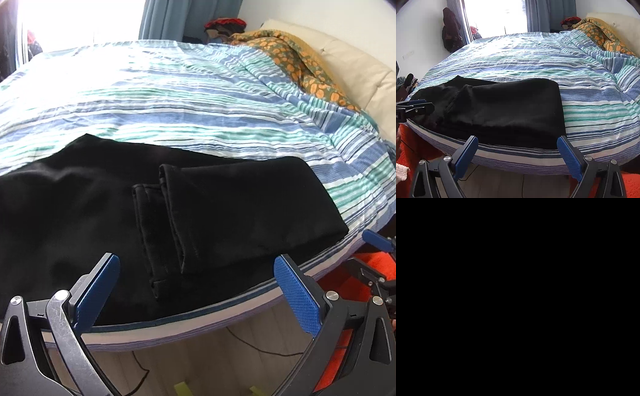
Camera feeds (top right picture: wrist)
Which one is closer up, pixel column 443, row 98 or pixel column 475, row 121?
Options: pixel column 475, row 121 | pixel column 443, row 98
pixel column 475, row 121
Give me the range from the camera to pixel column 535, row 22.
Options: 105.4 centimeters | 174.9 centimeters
174.9 centimeters
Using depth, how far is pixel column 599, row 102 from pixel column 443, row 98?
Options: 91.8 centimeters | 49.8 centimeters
49.8 centimeters
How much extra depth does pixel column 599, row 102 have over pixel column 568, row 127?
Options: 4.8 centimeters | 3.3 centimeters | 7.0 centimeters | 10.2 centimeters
3.3 centimeters
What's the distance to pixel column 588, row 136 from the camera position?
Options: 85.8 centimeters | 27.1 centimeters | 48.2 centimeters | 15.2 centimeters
15.2 centimeters
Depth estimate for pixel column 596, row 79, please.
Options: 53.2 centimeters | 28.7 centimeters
28.7 centimeters
